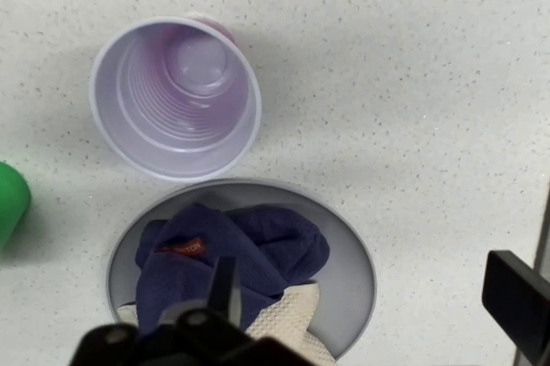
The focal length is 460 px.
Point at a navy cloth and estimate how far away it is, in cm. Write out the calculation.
Pixel: (265, 235)
Opposite edges: (142, 270), (325, 262)
Apparent span = √((325 − 142)² + (270 − 262)²) = 183 px
Actual span ≈ 16.0 cm
Depth = focal length × actual span / apparent span = 460 × 16.0 / 183 = 40.2 cm
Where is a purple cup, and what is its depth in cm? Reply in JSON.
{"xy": [174, 85], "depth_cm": 35.5}
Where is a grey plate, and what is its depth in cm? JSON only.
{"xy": [345, 276], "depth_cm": 45.2}
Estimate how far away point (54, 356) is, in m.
0.511
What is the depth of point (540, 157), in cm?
39.9
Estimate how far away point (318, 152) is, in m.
0.392
